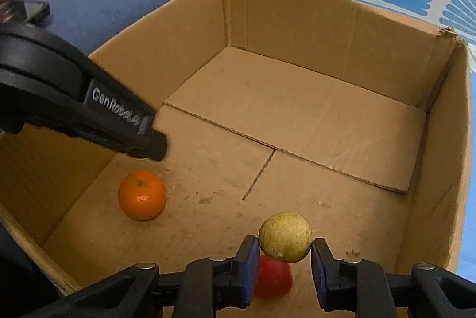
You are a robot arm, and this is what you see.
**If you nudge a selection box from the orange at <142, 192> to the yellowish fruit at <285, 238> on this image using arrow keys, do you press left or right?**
right

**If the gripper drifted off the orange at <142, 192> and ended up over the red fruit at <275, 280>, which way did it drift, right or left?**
right

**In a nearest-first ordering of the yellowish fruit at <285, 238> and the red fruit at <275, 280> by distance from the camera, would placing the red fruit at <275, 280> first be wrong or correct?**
wrong

